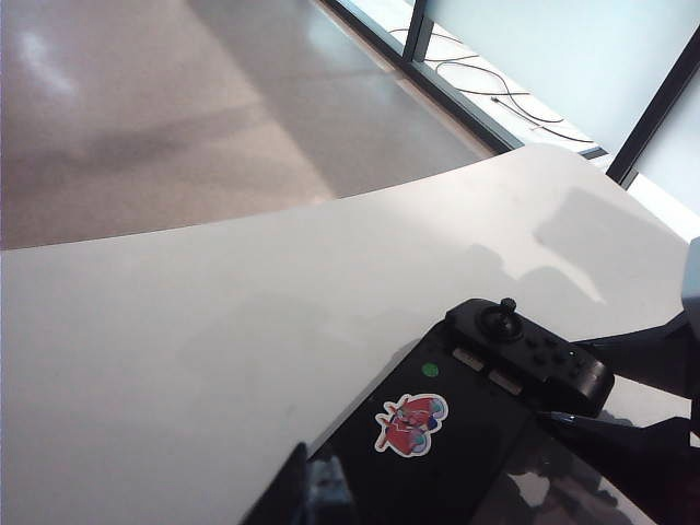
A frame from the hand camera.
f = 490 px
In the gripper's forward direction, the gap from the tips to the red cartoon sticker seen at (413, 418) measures 13.5 centimetres.
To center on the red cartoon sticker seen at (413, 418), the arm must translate right.
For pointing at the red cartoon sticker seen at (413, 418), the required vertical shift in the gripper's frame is down.
